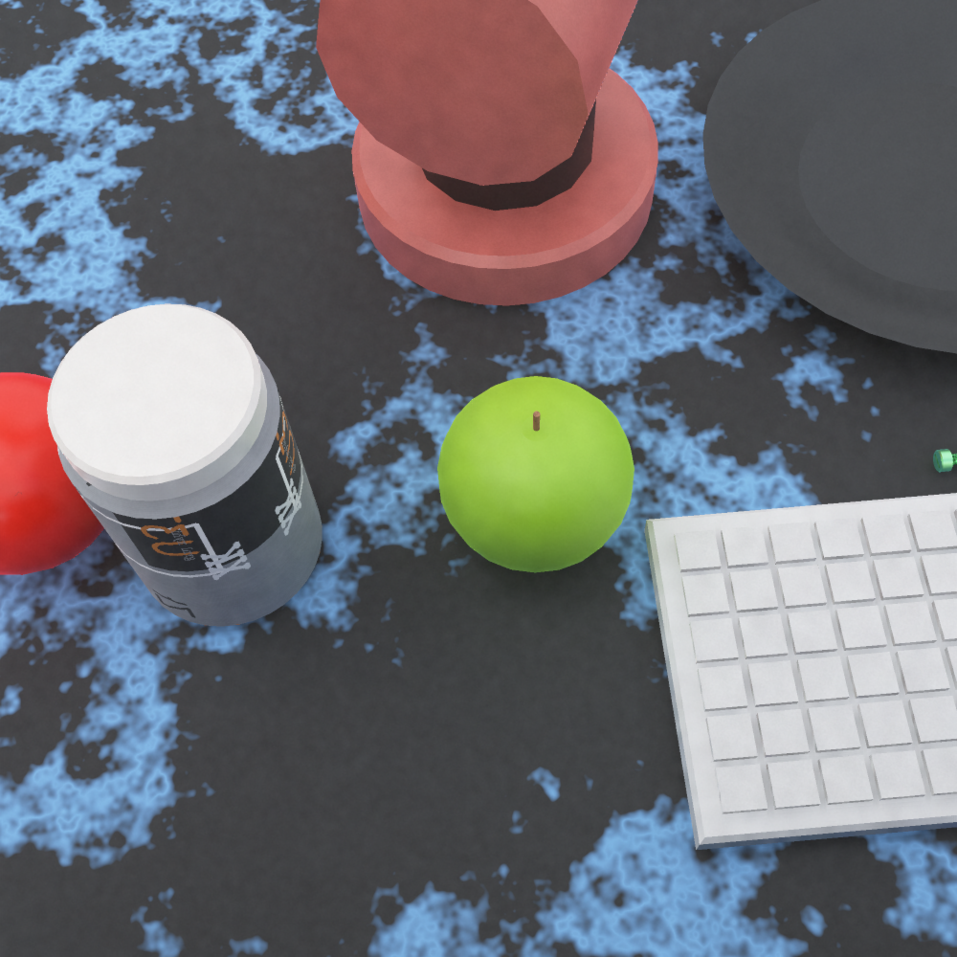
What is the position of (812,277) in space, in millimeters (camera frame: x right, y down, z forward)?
(151, -91, 534)

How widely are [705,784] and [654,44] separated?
396mm

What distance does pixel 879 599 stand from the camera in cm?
46.3

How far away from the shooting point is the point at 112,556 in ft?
1.634

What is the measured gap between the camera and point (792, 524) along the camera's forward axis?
476 mm

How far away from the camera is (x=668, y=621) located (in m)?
0.462

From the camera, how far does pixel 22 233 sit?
0.583 meters

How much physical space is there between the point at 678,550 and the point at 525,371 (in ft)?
0.378

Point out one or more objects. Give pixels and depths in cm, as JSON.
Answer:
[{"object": "jar", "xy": [188, 461], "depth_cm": 37.6}]

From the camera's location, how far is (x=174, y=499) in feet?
1.272

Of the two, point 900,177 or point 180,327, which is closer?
point 180,327

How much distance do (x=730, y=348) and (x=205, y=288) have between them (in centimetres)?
24.8

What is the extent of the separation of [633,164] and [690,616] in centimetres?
21.6

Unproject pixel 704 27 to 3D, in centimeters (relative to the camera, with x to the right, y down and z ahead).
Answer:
(12.1, -24.2, 63.5)

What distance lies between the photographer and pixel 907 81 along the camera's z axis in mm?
606

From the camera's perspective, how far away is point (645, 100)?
2.006 ft

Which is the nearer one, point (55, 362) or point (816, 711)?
point (816, 711)

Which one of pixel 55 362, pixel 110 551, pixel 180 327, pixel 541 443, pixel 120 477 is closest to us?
pixel 120 477
